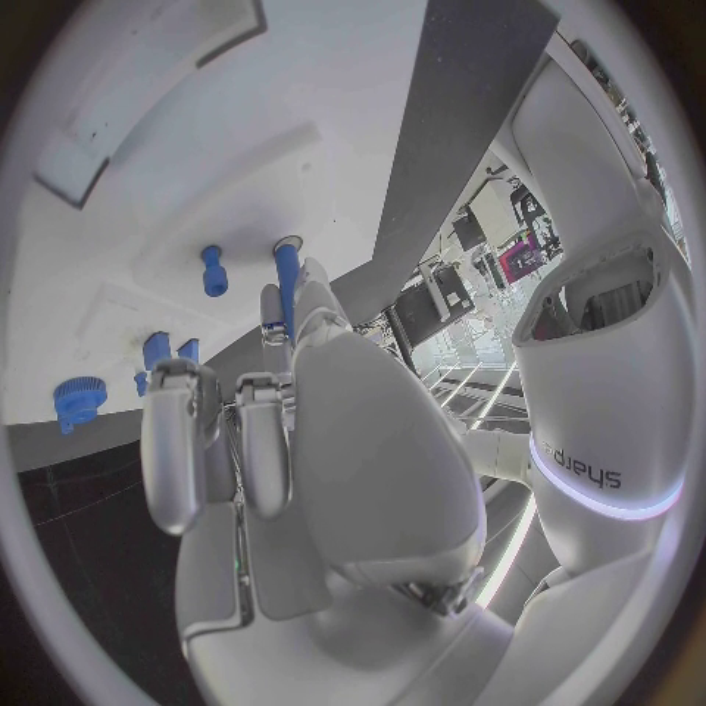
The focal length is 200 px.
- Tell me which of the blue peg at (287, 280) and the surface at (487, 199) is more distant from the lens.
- the surface at (487, 199)
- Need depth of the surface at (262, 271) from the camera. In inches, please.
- ~5.4 inches
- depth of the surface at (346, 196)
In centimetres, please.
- ~11.7 centimetres
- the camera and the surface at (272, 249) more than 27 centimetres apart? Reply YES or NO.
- NO
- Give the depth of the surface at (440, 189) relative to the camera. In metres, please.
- ~0.161 metres
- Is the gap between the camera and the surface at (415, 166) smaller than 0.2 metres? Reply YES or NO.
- YES
